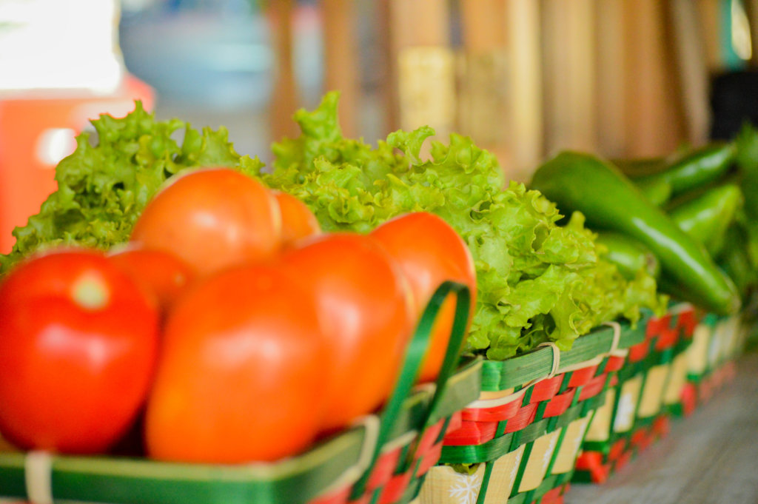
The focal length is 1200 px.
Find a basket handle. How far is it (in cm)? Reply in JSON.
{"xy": [415, 366], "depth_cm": 45.6}
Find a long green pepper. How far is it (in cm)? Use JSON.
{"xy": [636, 223], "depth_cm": 89.0}
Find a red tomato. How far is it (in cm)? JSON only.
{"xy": [238, 371], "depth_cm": 43.5}
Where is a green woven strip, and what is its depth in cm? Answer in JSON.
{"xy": [544, 357], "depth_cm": 61.3}
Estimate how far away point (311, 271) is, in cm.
47.0
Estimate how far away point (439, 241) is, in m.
0.523
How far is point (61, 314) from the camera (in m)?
0.443
